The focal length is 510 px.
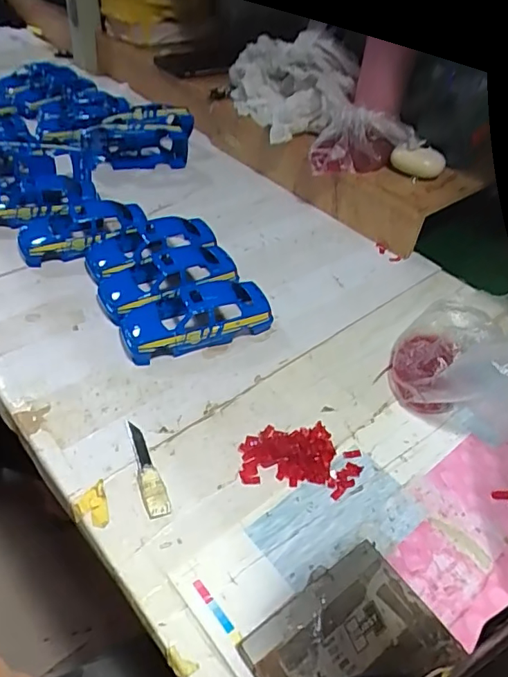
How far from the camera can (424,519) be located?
1.126 ft

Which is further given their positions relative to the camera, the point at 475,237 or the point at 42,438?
the point at 475,237

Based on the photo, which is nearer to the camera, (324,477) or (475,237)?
(324,477)

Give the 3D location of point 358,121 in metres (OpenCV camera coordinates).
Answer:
(0.110, -0.229, 0.543)

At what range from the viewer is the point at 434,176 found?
0.564 meters

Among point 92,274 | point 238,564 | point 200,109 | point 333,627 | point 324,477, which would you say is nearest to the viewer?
point 333,627

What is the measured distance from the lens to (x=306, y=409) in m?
0.401

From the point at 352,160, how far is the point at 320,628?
1.495ft

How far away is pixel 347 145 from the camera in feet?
1.814

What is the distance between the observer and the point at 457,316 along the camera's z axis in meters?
0.421

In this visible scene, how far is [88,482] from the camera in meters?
0.345

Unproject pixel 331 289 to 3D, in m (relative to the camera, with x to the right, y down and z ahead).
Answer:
(0.077, -0.048, 0.509)

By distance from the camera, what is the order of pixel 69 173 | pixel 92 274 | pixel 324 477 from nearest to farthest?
pixel 324 477 < pixel 92 274 < pixel 69 173

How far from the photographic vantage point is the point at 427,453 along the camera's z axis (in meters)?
0.381

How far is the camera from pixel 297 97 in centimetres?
58.5

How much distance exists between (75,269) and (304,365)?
250 mm

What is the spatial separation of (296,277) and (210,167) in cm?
23.1

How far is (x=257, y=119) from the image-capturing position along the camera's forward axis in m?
0.652

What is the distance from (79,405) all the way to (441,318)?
298 millimetres

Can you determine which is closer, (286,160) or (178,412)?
(178,412)

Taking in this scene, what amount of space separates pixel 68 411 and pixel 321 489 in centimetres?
19.5

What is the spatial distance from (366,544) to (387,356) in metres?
0.179

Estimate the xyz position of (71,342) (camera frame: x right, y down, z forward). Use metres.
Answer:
(-0.156, 0.003, 0.440)
